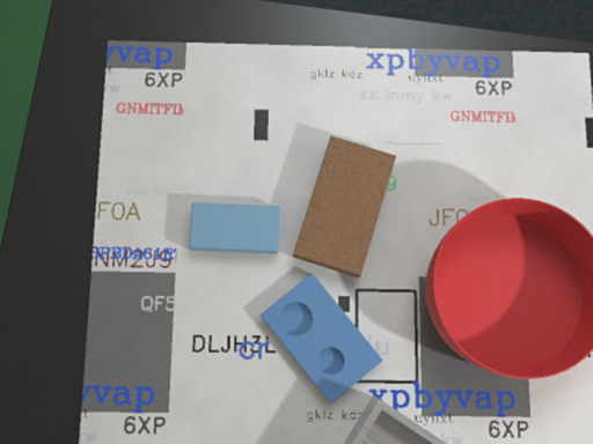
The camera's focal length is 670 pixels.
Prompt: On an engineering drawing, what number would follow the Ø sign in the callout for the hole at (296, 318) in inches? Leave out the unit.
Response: 1.0

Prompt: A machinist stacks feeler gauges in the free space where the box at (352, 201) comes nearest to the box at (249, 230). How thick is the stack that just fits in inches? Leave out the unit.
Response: 0.4

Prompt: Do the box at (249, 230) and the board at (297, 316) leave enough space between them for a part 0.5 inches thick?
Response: yes

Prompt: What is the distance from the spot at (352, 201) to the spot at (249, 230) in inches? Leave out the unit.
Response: 3.2

